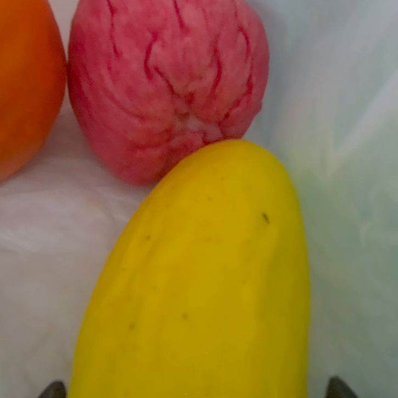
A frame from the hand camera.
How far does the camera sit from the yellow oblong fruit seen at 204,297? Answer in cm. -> about 7.0 cm
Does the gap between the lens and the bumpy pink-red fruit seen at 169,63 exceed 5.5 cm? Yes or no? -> yes
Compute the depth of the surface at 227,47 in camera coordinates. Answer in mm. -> about 100 mm
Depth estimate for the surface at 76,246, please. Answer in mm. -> about 123 mm
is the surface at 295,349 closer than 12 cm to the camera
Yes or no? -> yes
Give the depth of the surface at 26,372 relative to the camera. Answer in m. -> about 0.103 m
